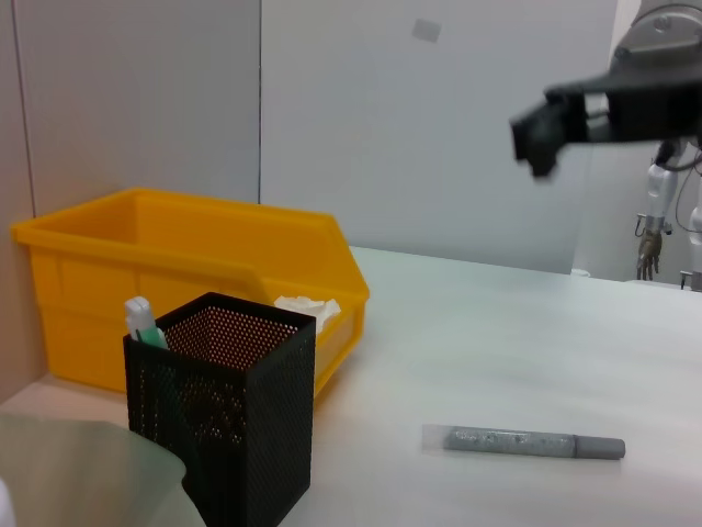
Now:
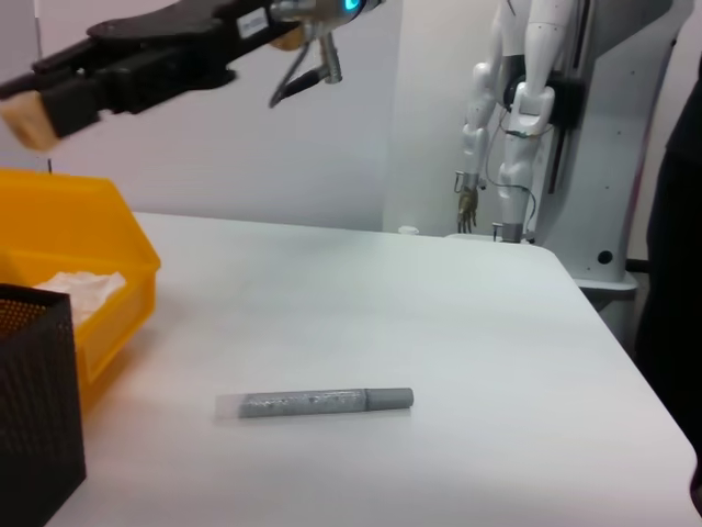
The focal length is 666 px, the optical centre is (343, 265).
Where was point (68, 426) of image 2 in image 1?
[303, 436]
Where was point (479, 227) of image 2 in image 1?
[662, 275]
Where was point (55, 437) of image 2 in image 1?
[294, 444]
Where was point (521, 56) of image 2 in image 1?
out of view
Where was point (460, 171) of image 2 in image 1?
[642, 214]
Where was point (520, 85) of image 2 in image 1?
out of view
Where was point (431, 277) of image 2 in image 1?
[632, 325]
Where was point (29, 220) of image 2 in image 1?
[259, 247]
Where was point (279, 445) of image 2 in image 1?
[485, 480]
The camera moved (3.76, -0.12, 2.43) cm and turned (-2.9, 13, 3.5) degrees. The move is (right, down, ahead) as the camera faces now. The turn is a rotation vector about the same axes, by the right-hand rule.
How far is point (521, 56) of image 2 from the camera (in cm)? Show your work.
Same point in image 1: out of view, so can't triangulate
Depth by eye ~ 202.5 cm
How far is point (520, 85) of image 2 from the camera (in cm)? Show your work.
Same point in image 1: out of view, so can't triangulate
Depth by eye ~ 184.7 cm
